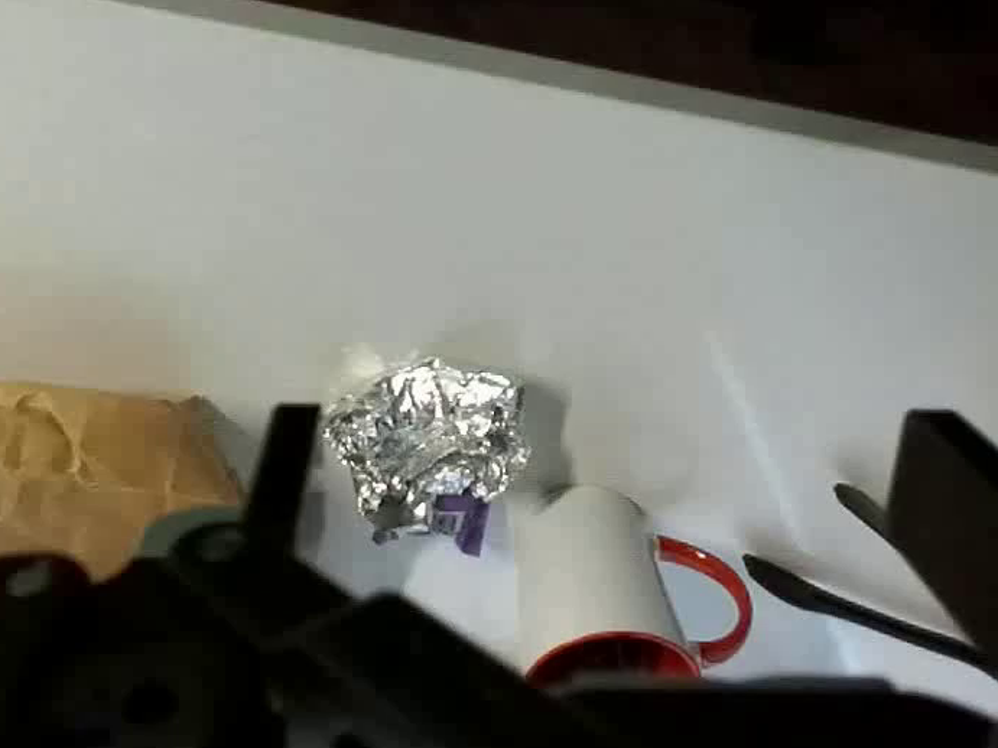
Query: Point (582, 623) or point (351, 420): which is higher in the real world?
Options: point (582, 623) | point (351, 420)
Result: point (582, 623)
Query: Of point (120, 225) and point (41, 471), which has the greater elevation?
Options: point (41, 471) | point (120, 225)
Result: point (41, 471)
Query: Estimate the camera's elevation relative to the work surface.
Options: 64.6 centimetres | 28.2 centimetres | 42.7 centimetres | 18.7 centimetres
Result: 42.7 centimetres
